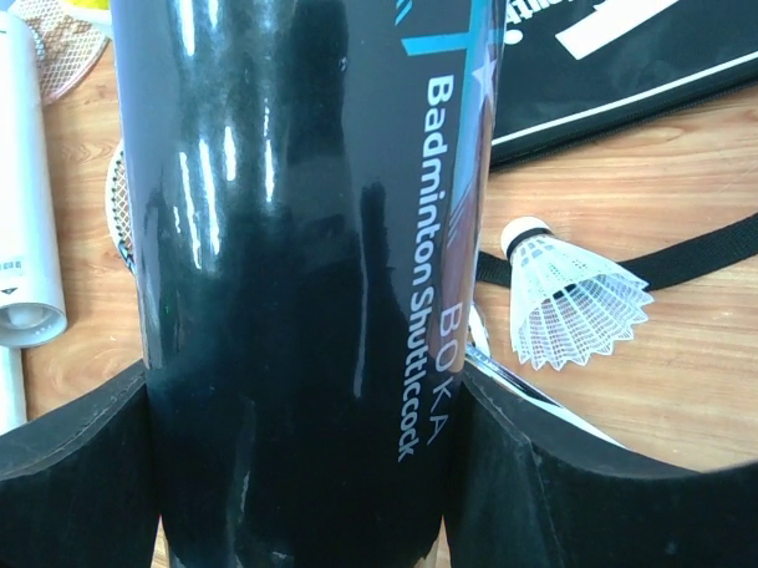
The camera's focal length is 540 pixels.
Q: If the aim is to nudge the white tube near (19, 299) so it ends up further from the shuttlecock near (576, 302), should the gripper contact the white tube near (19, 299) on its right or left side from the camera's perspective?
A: Right.
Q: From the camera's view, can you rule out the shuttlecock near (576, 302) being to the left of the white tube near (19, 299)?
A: Yes.
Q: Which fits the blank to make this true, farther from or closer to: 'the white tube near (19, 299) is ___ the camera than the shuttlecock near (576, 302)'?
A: Farther from.
